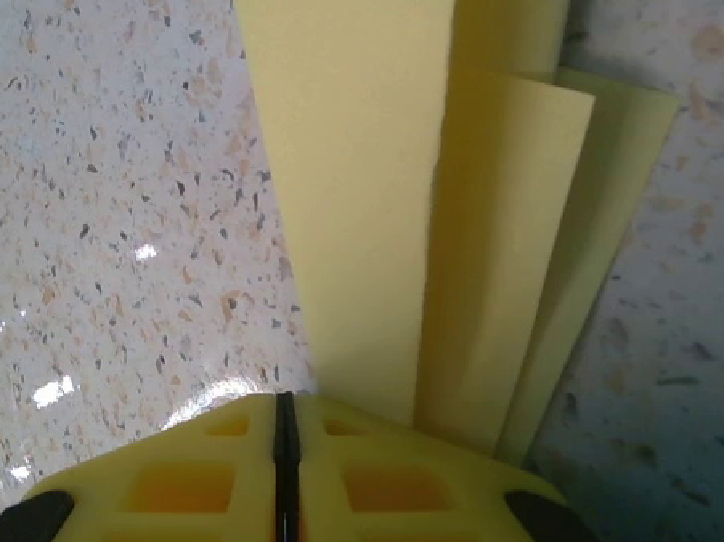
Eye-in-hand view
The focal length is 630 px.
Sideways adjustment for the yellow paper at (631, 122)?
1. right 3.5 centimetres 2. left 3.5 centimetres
1
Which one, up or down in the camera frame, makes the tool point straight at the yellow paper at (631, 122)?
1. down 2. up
2
